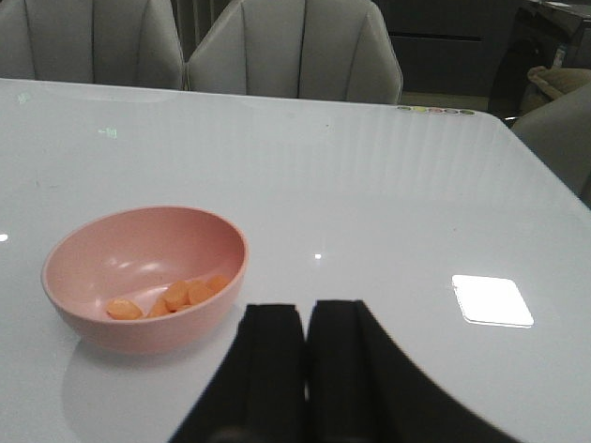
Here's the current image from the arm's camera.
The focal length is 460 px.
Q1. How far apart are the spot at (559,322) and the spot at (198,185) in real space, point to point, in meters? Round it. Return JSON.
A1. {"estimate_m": 0.39}

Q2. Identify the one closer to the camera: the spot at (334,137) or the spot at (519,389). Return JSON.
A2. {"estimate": "spot at (519,389)"}

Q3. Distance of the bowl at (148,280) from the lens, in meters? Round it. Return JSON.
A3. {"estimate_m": 0.37}

